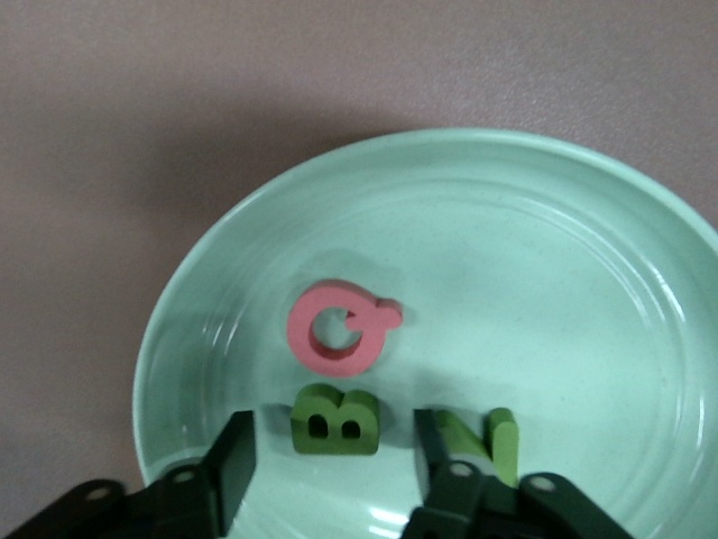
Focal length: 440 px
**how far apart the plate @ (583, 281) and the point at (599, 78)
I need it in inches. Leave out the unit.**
2.4

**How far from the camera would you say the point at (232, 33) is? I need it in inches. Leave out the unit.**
5.0

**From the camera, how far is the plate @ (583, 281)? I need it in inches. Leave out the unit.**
5.5

